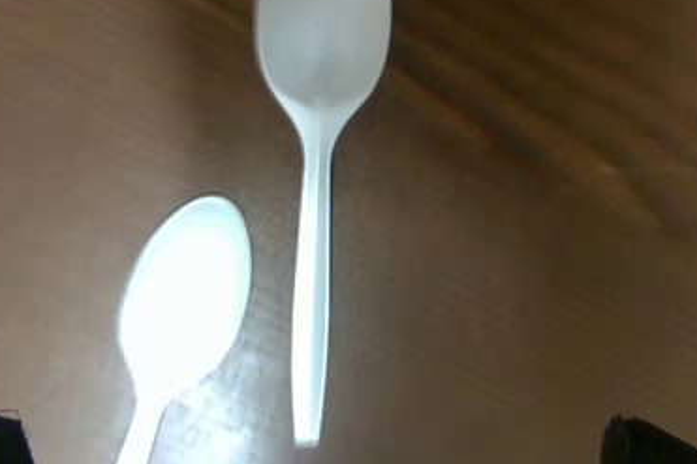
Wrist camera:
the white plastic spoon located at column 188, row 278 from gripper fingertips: 10.2cm
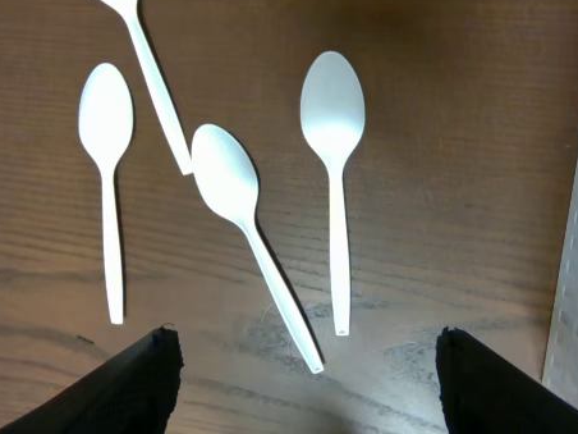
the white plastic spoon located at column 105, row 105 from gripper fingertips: 22.9cm
